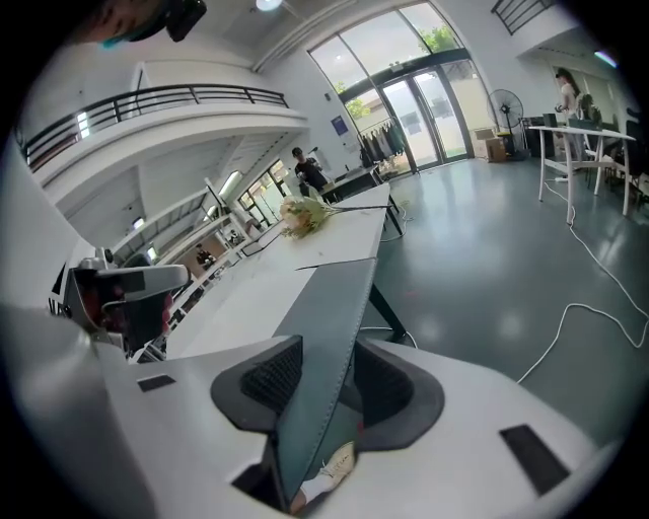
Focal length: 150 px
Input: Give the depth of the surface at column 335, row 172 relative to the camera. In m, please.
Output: 3.929 m
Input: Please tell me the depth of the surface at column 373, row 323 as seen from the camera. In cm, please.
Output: 97.1 cm
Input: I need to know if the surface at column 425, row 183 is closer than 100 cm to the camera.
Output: no
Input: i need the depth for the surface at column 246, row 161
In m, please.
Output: 3.779 m
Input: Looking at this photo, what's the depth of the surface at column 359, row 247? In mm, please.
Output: 207 mm
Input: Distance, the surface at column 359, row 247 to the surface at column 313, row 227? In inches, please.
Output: 9.2 in
